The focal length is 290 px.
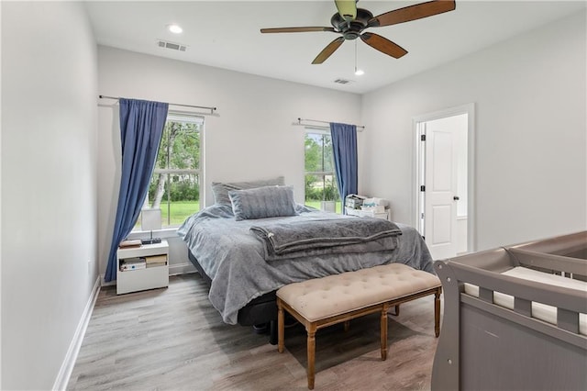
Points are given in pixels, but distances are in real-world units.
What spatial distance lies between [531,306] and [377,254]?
5.38ft

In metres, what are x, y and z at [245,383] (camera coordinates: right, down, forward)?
(-0.29, 1.11, 1.71)

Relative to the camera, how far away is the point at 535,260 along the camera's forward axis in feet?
4.14

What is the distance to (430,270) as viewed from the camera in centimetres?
279

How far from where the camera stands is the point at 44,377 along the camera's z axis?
54.4 inches

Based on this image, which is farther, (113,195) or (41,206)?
(113,195)

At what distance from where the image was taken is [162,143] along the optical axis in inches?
148

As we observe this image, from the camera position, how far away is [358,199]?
189 inches

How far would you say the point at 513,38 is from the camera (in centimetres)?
308

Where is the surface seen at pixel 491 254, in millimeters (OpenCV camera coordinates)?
(822, 246, 1203)

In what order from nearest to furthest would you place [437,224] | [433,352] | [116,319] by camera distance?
[433,352] < [116,319] < [437,224]

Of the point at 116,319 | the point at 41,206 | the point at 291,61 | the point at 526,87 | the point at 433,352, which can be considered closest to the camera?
the point at 41,206

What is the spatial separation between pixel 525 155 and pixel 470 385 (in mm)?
2956

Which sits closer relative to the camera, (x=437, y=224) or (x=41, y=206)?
(x=41, y=206)

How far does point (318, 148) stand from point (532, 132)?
2.84m

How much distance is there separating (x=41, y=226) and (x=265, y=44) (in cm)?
277

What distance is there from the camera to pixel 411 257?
8.79 feet

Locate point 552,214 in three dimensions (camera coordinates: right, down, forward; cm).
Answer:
(254, 18, 283)

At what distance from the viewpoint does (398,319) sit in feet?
8.18

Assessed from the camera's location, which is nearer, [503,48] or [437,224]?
[503,48]

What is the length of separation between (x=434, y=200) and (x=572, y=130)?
6.10 ft

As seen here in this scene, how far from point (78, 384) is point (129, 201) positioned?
203 cm

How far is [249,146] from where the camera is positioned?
13.6 ft
